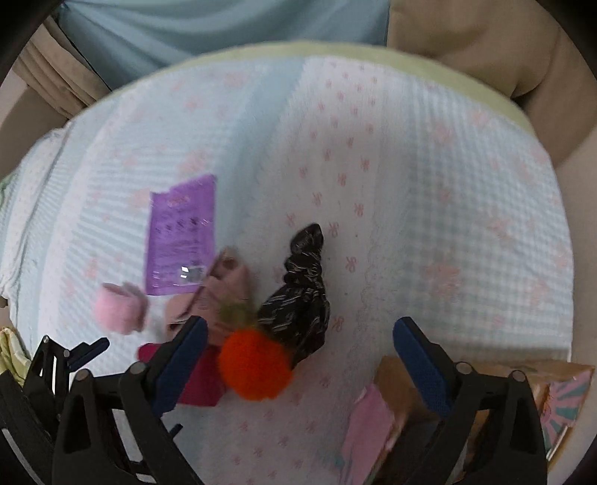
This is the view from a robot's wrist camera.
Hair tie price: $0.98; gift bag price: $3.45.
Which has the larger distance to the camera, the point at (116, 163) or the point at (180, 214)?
The farther one is the point at (116, 163).
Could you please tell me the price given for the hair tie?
The price given for the hair tie is $0.98.
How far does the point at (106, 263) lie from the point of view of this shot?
Its depth is about 23.3 cm.
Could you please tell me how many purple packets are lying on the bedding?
One purple packet.
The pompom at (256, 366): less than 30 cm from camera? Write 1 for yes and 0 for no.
1
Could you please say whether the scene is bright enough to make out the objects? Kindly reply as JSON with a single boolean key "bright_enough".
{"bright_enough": true}
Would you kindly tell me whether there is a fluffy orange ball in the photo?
Yes, there is a fluffy orange ball in the photo.
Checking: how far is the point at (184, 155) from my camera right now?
The camera is 25.3 cm from the point at (184, 155).
